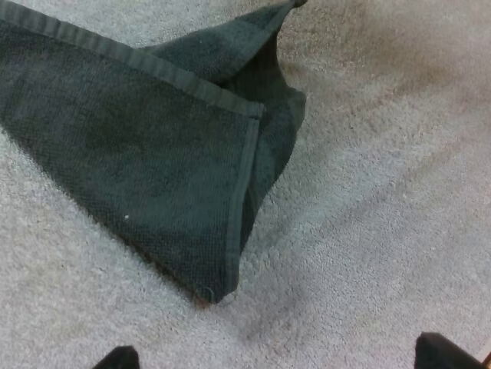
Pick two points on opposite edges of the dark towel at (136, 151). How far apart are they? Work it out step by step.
Real size: about 18.2 cm
Opposite edges: (25, 151), (291, 151)
Size in pixels = 291 - 25 = 266 px
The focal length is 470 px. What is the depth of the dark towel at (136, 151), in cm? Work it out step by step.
Distance = focal length * real size / size in pixels = 470 * 18.2 / 266 = 32.2 cm
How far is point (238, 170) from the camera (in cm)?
31.9
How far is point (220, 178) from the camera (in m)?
0.313
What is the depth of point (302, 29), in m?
0.429
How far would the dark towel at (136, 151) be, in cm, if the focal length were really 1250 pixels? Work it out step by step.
Distance = focal length * real size / size in pixels = 1250 * 18.2 / 266 = 85.5 cm
